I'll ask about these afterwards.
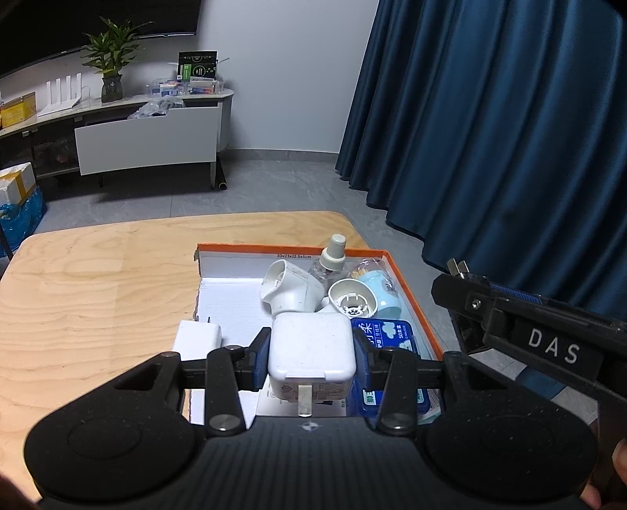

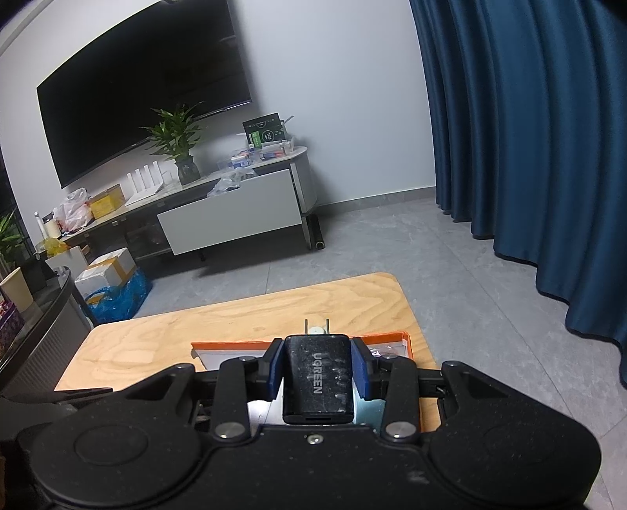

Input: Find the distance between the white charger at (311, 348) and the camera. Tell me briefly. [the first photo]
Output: Estimated at 4.9 in.
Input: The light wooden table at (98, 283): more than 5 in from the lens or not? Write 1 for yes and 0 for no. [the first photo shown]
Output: 1
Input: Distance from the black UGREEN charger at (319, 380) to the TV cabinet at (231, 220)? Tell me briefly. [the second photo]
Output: 45.9 in
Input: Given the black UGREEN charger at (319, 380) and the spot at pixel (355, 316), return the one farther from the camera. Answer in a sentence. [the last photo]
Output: The more distant is the spot at pixel (355, 316).
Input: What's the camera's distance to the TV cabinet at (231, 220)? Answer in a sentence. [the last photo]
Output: It's 46.9 in away.
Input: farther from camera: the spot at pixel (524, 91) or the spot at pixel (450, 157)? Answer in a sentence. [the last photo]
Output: The spot at pixel (450, 157) is deeper.
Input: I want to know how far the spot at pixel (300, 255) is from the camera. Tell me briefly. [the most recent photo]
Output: 53.5 in.
